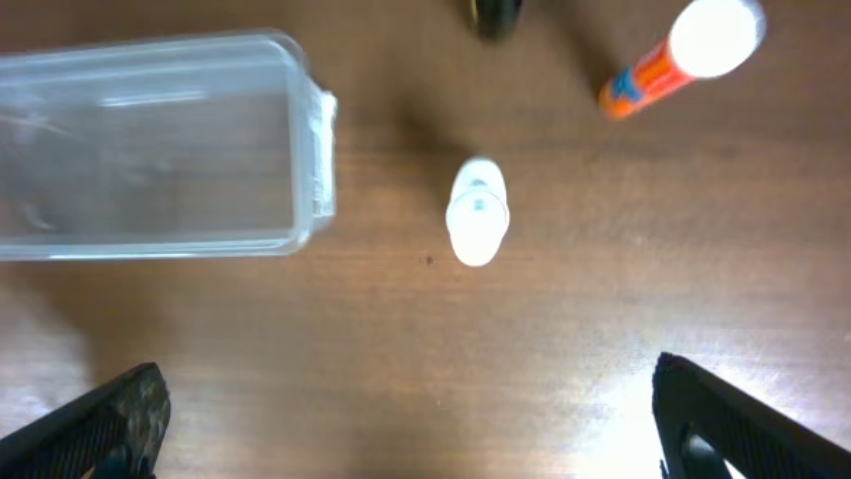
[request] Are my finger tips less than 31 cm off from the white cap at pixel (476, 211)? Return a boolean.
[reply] True
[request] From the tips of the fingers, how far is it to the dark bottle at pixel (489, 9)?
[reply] The fingertips are 27 cm from the dark bottle at pixel (489, 9).
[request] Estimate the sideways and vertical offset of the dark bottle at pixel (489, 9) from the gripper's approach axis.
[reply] The sideways and vertical offset from the gripper's axis to the dark bottle at pixel (489, 9) is 6 cm right and 7 cm up.
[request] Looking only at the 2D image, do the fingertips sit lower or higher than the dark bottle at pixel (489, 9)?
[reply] In the 2D image, the fingertips appear lower than the dark bottle at pixel (489, 9).
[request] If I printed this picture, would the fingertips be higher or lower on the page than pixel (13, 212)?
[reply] The fingertips are lower in the picture.
